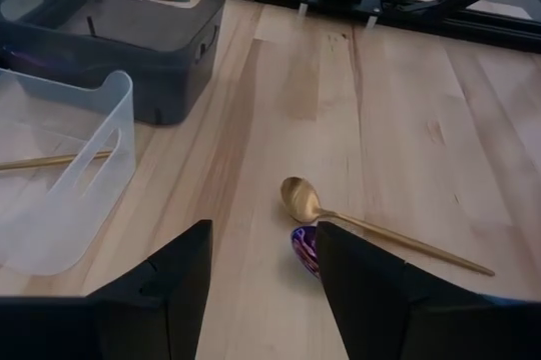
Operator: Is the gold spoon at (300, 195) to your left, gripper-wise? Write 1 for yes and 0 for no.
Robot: 0
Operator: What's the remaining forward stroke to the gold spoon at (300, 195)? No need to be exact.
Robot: Around 14cm forward.
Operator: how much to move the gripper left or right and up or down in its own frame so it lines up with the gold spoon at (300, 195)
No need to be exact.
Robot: Move the gripper 4cm right and 4cm down.
